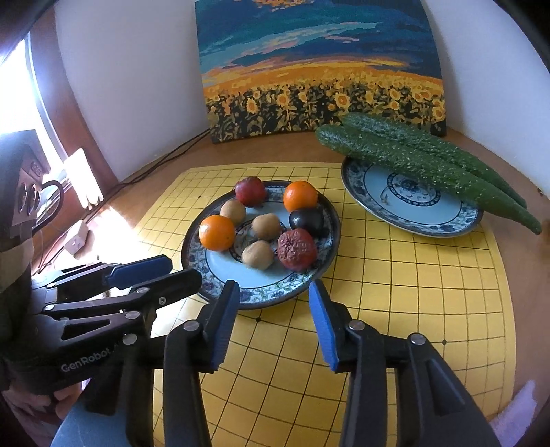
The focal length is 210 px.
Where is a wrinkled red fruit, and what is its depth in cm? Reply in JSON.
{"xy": [297, 249], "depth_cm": 14.7}
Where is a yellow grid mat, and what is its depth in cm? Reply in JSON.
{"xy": [395, 275], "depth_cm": 14.6}
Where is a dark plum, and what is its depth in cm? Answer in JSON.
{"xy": [306, 220], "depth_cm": 16.9}
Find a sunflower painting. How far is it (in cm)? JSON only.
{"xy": [319, 69], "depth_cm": 29.5}
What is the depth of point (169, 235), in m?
0.236
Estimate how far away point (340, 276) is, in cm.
15.7
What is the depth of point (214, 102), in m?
0.369
